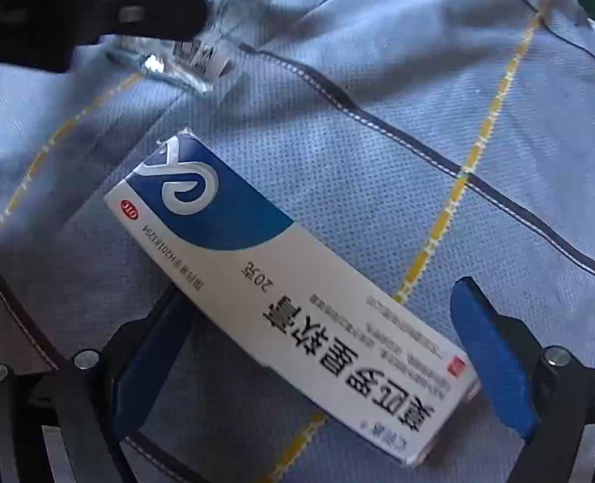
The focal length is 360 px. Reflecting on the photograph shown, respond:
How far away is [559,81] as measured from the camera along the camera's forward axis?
0.568 ft

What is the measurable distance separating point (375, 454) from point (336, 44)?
0.19 metres

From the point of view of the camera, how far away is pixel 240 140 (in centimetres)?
14.9

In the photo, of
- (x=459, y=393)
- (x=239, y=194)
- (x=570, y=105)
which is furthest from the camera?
(x=570, y=105)

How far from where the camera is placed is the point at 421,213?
0.14 metres

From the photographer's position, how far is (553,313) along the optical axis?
0.13 metres

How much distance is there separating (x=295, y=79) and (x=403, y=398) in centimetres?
13.9

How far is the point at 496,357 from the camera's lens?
85 mm

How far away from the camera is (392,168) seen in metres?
0.15

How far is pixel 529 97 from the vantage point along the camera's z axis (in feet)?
0.55

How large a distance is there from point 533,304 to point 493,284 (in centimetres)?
2.4

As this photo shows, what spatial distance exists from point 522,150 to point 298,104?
0.382ft

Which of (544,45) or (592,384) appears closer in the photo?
(592,384)

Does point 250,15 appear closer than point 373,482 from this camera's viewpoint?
No

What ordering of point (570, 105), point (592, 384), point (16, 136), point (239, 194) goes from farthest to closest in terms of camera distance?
point (570, 105)
point (16, 136)
point (239, 194)
point (592, 384)

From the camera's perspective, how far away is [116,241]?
134 millimetres

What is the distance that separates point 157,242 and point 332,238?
0.212ft

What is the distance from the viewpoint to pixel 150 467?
0.11 m

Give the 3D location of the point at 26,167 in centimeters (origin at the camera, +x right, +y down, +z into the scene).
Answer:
(-13.4, -3.0, 13.9)

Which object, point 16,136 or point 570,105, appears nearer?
point 16,136

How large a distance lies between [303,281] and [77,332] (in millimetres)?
94

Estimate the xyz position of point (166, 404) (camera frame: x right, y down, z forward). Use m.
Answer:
(-0.048, 0.061, 0.119)

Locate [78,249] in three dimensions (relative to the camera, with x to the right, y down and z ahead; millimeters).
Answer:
(-91, 7, 132)
